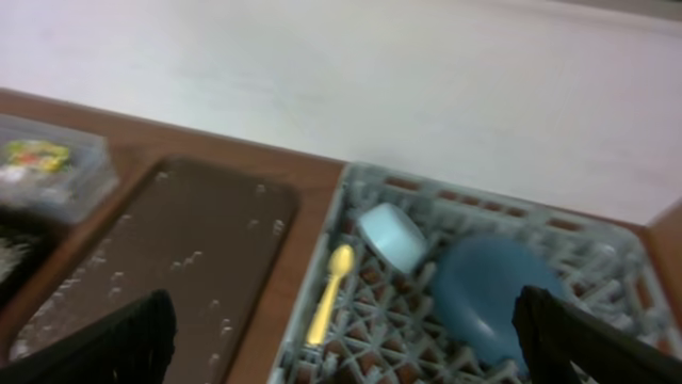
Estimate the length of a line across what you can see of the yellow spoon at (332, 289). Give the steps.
Actual size: about 15.6 cm
Endpoints: (316, 345), (346, 245)
Apparent size = sqrt((346 - 316)^2 + (345 - 245)^2) = 104 px
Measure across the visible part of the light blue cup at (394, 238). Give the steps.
Actual size: about 10.8 cm
Endpoints: (367, 211), (419, 263)
Apparent size = sqrt((419 - 367)^2 + (263 - 211)^2) = 74 px
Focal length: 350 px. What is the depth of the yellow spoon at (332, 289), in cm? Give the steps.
Distance from the camera = focal length * actual size / apparent size = 350 * 15.6 / 104 = 52.5 cm
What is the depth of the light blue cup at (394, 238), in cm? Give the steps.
Distance from the camera = focal length * actual size / apparent size = 350 * 10.8 / 74 = 51.1 cm
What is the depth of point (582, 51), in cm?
49.0
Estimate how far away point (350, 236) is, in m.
0.60
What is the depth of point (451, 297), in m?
0.47
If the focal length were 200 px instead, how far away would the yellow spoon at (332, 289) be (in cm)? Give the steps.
Distance from the camera = focal length * actual size / apparent size = 200 * 15.6 / 104 = 30.0 cm
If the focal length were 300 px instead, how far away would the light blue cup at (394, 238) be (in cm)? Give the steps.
Distance from the camera = focal length * actual size / apparent size = 300 * 10.8 / 74 = 43.8 cm
